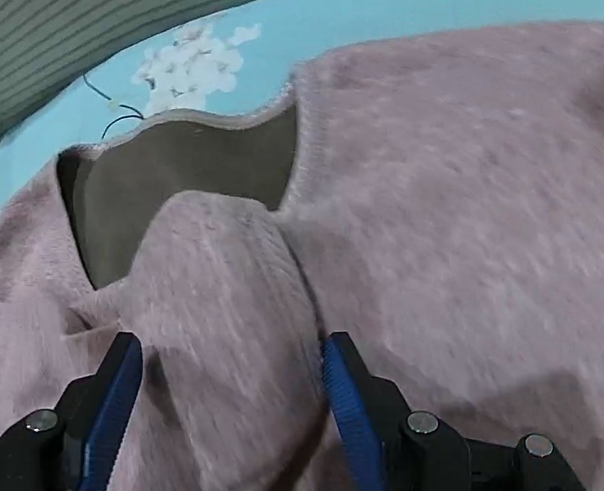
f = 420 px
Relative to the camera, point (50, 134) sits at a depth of 23.3 cm.
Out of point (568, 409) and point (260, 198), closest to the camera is point (568, 409).
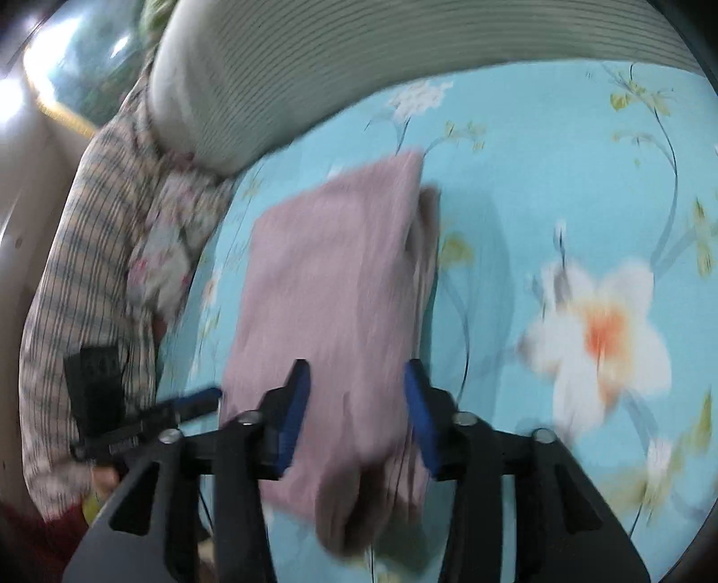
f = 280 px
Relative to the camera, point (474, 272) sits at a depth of 17.5 cm.
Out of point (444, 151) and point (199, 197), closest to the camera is point (444, 151).
